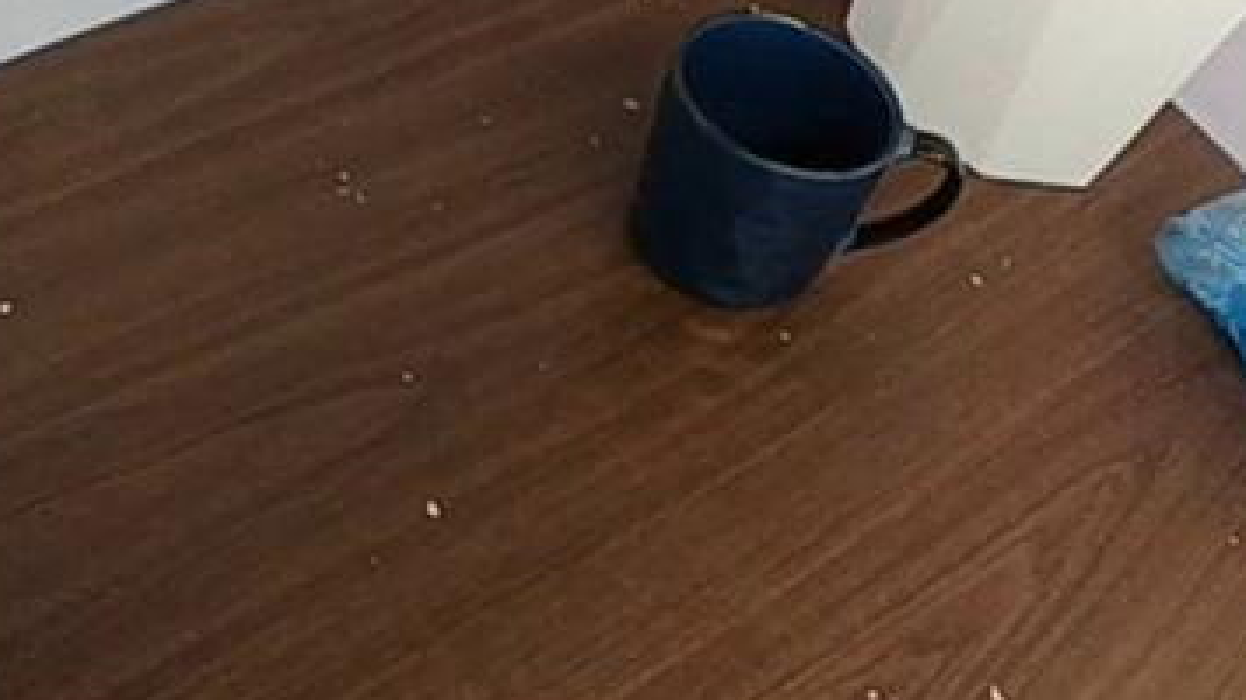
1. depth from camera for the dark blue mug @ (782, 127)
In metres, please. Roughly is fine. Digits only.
0.46
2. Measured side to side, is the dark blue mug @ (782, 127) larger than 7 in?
no
